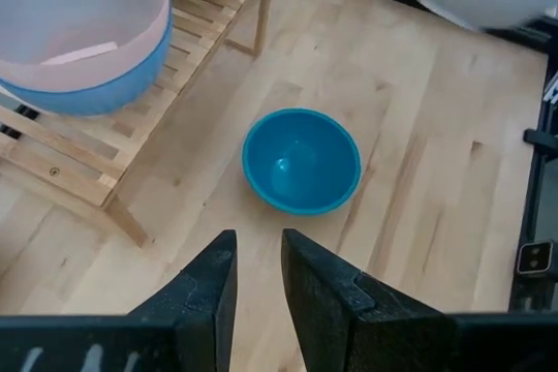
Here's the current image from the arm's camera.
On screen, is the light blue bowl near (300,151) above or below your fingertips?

above

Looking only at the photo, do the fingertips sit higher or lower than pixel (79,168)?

lower

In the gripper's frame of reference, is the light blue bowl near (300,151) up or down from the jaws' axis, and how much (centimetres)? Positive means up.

-6.1

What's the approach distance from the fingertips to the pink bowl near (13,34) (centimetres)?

23.0

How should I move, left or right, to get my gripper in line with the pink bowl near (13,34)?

left

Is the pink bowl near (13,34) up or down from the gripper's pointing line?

up

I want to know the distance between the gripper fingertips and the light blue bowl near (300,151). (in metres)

0.406

